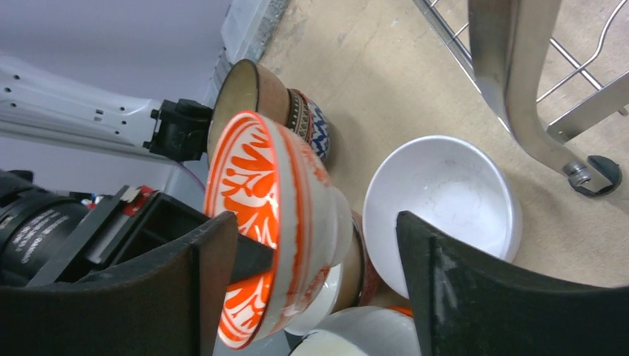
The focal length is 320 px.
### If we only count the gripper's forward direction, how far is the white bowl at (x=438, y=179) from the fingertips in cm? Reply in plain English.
Looks like 7.7 cm.

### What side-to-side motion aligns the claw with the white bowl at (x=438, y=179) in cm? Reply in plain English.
Just about 9.3 cm right.

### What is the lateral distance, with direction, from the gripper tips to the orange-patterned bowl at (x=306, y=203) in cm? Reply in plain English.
0.4 cm left, more or less.

